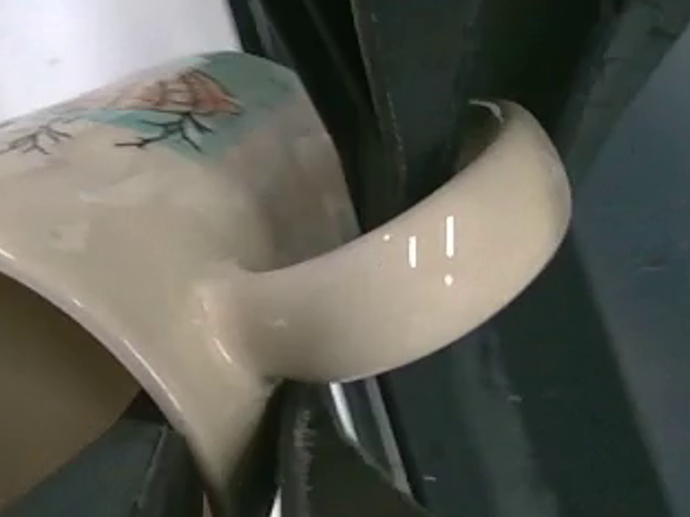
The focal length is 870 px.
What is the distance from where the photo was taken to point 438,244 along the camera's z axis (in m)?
0.12

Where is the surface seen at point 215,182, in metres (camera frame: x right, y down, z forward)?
(-0.021, -0.012, 0.140)

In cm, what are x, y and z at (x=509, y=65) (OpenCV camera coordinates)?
(2.4, -2.8, 13.0)

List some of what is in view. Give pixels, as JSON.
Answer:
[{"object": "mug", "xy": [43, 303]}]

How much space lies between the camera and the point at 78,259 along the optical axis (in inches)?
4.17

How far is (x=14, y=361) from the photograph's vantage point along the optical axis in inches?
7.10

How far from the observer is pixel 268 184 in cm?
15.3

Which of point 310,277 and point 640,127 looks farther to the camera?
point 640,127

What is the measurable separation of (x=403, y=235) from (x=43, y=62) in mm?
327

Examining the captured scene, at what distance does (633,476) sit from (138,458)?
0.41 m

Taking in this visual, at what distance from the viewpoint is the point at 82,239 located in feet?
0.36

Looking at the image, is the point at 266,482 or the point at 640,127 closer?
the point at 266,482

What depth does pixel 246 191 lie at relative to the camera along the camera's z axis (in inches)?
5.74

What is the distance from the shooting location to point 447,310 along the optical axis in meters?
0.12

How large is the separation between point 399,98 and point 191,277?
38mm

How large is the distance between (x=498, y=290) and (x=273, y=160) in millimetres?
58

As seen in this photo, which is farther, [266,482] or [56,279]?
[266,482]

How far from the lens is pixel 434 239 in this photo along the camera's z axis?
4.55 inches
